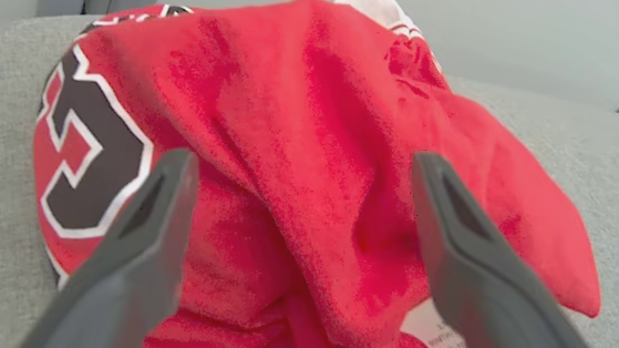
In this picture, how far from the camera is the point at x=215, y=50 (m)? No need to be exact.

Its depth is about 0.15 metres.

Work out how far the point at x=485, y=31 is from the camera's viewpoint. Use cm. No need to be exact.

Its depth is about 75 centimetres.

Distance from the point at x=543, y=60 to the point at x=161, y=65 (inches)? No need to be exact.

Roughly 31 inches.

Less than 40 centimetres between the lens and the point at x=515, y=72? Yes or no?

no

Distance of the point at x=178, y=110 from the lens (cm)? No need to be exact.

Roughly 14 centimetres from the viewpoint.

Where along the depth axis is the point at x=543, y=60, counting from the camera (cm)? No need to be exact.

The depth is 82 centimetres.

